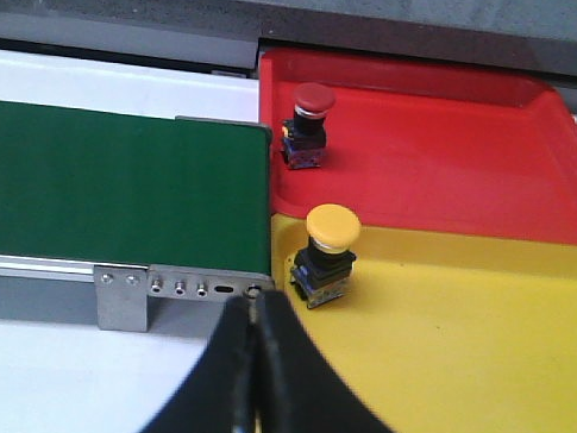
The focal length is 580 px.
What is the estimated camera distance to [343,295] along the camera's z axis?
454 mm

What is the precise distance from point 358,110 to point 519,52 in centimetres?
17.0

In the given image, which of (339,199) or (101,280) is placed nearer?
(101,280)

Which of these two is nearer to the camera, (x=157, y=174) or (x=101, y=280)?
(x=101, y=280)

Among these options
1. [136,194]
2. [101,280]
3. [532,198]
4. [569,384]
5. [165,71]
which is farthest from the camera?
[165,71]

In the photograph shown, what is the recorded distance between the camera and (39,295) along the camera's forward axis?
1.361 feet

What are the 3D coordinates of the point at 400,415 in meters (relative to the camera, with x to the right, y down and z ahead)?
(0.072, 0.128, 0.395)

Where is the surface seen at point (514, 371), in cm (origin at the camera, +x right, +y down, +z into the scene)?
(15.8, 10.8, 43.3)

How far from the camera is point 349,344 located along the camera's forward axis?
1.399ft

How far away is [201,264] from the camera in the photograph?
0.369 m

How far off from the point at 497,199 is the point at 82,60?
0.448 metres

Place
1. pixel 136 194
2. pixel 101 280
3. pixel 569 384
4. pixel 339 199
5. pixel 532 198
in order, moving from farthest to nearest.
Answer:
1. pixel 532 198
2. pixel 339 199
3. pixel 569 384
4. pixel 136 194
5. pixel 101 280

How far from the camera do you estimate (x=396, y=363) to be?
421 mm

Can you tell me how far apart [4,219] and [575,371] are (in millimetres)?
406

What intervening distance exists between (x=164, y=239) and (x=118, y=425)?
0.379ft

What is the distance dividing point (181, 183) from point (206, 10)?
0.785 ft

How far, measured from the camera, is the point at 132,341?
15.89 inches

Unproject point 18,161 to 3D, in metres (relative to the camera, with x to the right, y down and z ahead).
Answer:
(-0.190, -0.039, 0.403)

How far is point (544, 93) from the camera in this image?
0.647 meters

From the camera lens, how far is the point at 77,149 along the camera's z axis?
0.421 metres

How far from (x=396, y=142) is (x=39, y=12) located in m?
0.386

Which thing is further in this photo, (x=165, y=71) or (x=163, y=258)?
(x=165, y=71)

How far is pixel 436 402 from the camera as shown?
0.406 meters
